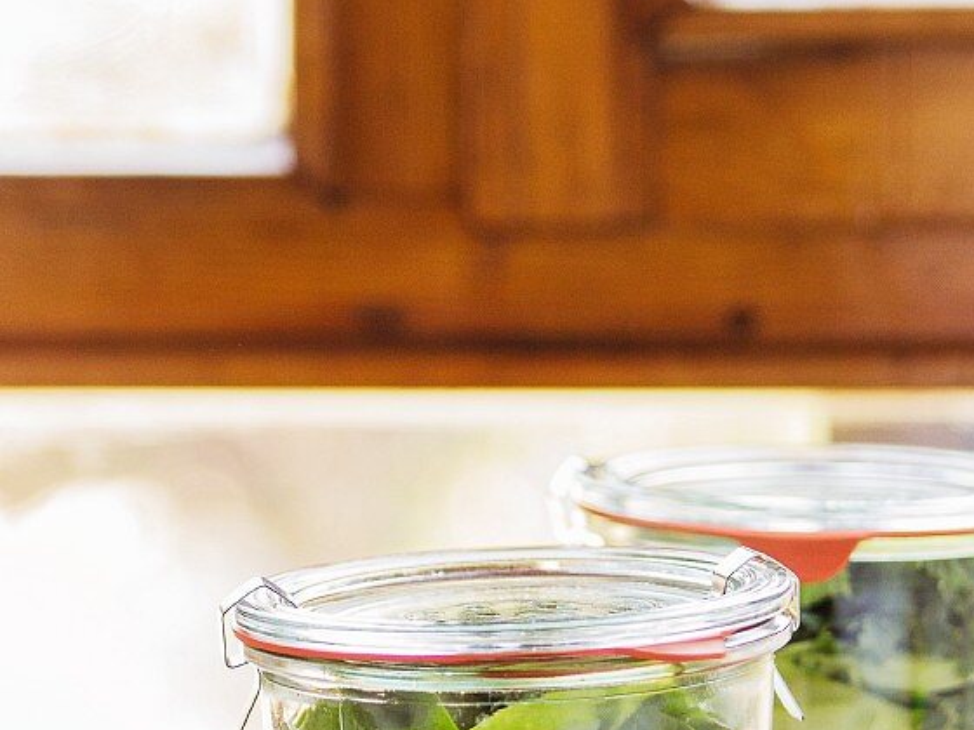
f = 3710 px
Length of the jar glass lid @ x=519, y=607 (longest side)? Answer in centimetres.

Approximately 11.0 cm.

